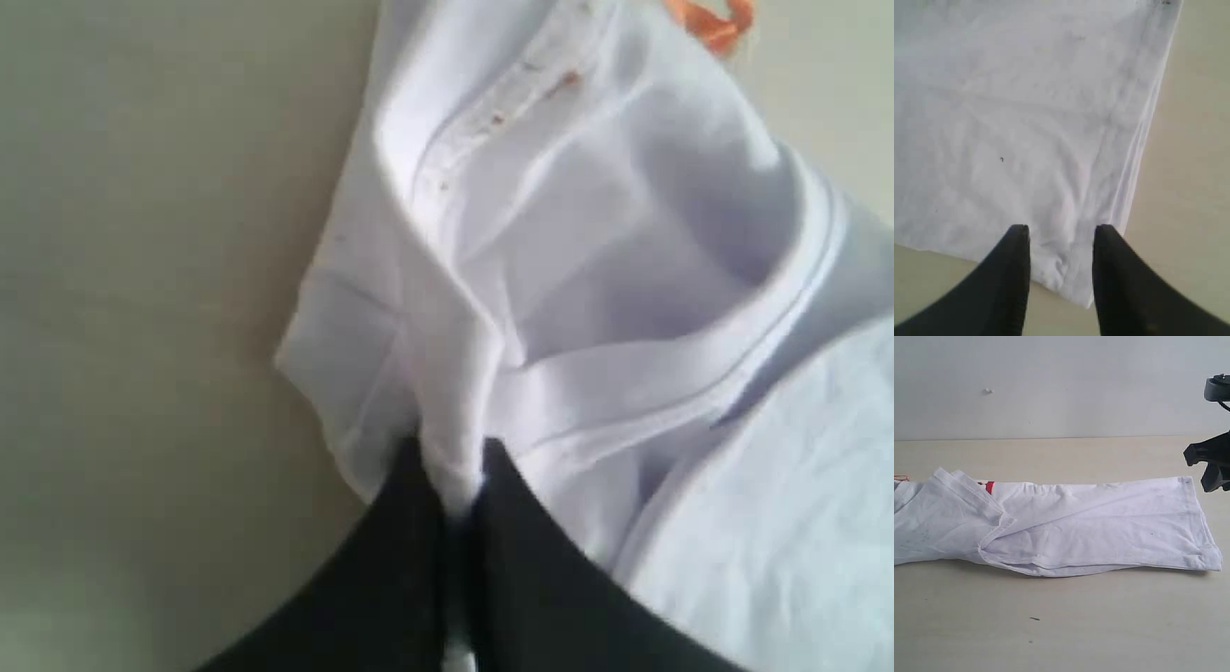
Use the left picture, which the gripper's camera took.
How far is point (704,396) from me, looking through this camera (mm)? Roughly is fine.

Roughly 167 millimetres.

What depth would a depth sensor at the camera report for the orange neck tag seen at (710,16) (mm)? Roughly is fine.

Roughly 183 millimetres.

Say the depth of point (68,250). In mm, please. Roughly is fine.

Roughly 111 millimetres.

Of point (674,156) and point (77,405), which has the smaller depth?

Point (77,405).

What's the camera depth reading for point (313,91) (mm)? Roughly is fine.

Roughly 130 millimetres.

